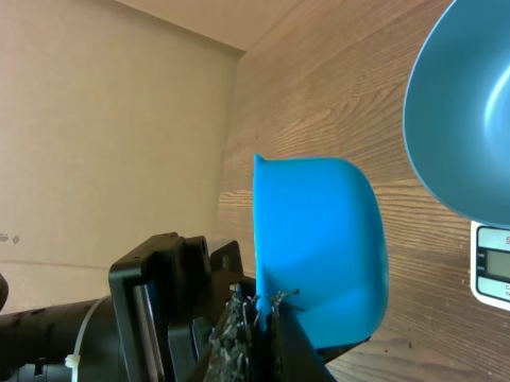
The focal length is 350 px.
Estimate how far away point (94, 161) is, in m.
0.744
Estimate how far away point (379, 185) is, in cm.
41.0
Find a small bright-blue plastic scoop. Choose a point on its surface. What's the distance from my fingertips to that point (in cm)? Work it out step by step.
Where the fingertips would meet: pixel (267, 316), depth ≈ 9.5 cm
Small bright-blue plastic scoop: pixel (319, 232), depth ≈ 11.6 cm
Forward = object depth - fingertip depth = 11.6 - 9.5 = 2.1 cm
Right of the fingertips ≈ 1.7 cm
Down from the fingertips ≈ -2.0 cm
Distance = √(forward² + right² + down²) = √(2.1² + 1.7² + (-2.0)²) = 3.4 cm
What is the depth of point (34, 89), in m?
0.688
